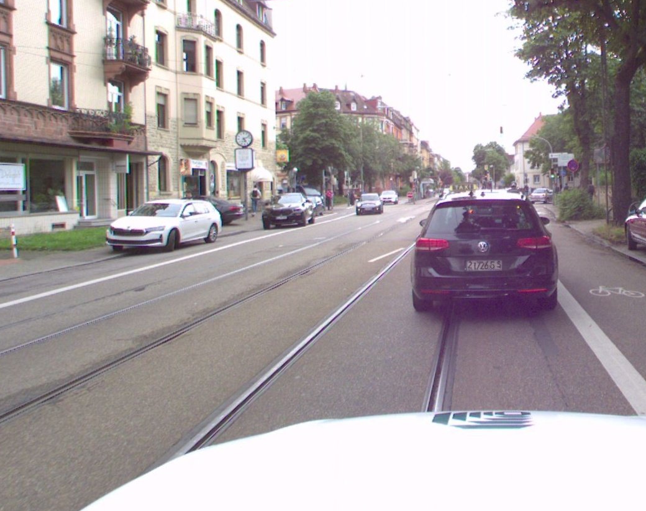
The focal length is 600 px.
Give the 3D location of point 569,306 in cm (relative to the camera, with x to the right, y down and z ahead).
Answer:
(309, 65, 714)

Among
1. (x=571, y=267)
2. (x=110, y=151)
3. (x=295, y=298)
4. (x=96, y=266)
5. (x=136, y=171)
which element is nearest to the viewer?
(x=295, y=298)

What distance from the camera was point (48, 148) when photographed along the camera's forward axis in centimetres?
2777

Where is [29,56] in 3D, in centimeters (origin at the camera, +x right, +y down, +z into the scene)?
(-1105, -788, 2660)

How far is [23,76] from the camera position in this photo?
2635 centimetres

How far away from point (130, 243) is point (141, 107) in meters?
17.8

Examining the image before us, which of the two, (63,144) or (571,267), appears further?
(63,144)

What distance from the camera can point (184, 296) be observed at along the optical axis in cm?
985

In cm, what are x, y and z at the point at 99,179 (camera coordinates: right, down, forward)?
(-999, -370, 3175)

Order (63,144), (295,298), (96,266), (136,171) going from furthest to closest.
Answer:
(136,171)
(63,144)
(96,266)
(295,298)

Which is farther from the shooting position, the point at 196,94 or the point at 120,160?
the point at 196,94

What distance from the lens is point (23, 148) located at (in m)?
26.5

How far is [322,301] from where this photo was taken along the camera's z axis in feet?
28.1

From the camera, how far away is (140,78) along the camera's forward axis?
3282 centimetres

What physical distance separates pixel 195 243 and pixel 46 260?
4277mm

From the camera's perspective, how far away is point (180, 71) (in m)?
37.5

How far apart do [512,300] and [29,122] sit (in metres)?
24.4

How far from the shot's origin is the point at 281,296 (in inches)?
353

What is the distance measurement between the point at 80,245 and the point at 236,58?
1176 inches

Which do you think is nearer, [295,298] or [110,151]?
[295,298]

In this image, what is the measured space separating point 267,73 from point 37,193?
91.2ft

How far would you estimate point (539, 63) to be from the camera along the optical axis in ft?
88.9

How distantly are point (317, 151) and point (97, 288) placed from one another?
60647 mm
